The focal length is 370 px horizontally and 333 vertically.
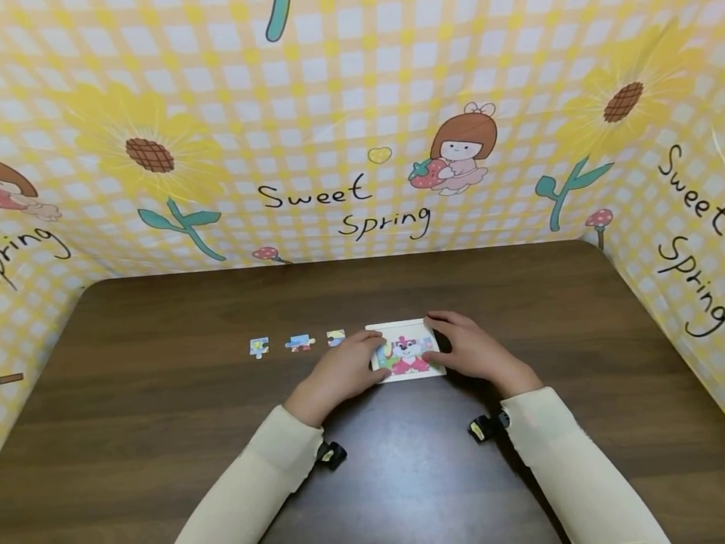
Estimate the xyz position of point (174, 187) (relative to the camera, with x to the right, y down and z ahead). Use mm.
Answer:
(-264, -133, 512)

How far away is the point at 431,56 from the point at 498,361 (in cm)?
40.8

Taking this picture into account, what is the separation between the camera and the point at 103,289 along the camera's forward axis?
27.20 inches

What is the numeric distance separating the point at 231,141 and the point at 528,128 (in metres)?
0.387

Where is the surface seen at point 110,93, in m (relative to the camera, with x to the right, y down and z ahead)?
(-0.271, -0.213, 0.391)

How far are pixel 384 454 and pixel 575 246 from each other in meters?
0.576

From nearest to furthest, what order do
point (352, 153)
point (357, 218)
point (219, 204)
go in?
point (352, 153) < point (219, 204) < point (357, 218)

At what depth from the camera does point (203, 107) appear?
0.402 m

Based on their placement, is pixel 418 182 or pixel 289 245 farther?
pixel 289 245

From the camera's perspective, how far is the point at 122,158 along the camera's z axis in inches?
19.39

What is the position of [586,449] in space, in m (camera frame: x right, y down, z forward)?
(0.242, 0.213, 0.404)

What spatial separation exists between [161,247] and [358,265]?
363 mm

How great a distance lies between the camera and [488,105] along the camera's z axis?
463mm

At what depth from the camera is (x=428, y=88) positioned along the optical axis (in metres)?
0.425

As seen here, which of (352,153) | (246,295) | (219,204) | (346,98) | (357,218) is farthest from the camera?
(246,295)

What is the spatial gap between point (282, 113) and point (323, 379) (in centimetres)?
35.6

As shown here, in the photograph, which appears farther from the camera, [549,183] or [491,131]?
[549,183]

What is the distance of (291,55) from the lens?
0.365 meters

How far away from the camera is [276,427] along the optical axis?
1.381 feet

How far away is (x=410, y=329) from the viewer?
0.618 metres

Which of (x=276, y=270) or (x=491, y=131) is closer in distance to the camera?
(x=491, y=131)

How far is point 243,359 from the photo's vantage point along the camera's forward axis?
1.920ft

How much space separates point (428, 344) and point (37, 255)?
69.3cm
